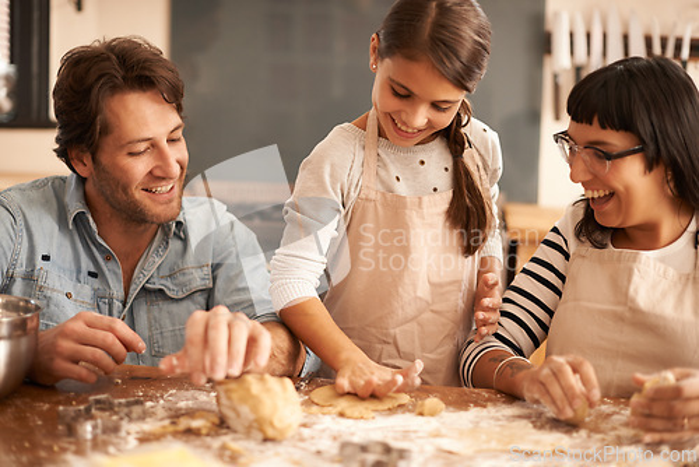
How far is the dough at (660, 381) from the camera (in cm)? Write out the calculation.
Edge pixels: (641, 388), (676, 378)
Physical size ≈ 5.4 cm
Size in pixels = √((676 − 641)² + (388 − 378)²) = 36 px
Focal length ≈ 680 px
Depth = focal length × physical size ÷ size in pixels = 680 × 5.4 ÷ 36 = 102.0 cm
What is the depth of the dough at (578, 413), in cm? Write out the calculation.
Edge pixels: (586, 401), (568, 423)
Physical size ≈ 4.4 cm
Size in pixels = √((586 − 568)² + (423 − 401)²) = 28 px
Depth = focal length × physical size ÷ size in pixels = 680 × 4.4 ÷ 28 = 106.9 cm
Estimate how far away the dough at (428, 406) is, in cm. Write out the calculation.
Edge pixels: (415, 411), (444, 403)
Physical size ≈ 4.8 cm
Size in pixels = √((444 − 415)² + (411 − 403)²) = 30 px
Depth = focal length × physical size ÷ size in pixels = 680 × 4.8 ÷ 30 = 108.8 cm
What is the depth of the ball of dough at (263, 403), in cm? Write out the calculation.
Edge pixels: (217, 406), (301, 407)
Physical size ≈ 12.3 cm
Size in pixels = √((301 − 217)² + (407 − 406)²) = 84 px
Depth = focal length × physical size ÷ size in pixels = 680 × 12.3 ÷ 84 = 99.6 cm
